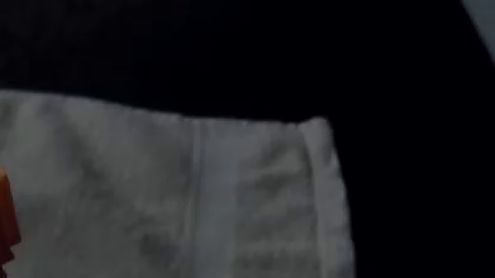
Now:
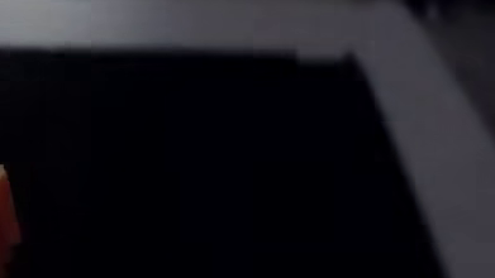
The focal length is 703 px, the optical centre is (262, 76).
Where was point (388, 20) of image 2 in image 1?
out of view
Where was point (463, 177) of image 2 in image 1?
out of view
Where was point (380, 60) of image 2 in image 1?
out of view
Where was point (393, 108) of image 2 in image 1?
out of view
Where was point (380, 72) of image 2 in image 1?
out of view
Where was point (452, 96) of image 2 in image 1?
out of view
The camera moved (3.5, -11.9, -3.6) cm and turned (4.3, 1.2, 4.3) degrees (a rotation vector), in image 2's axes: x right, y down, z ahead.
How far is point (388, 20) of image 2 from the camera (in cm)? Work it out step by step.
Same point in image 1: out of view, so can't triangulate
Estimated depth ≈ 98.5 cm
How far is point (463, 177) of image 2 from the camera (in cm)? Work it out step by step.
Same point in image 1: out of view, so can't triangulate
Estimated depth ≈ 65.5 cm
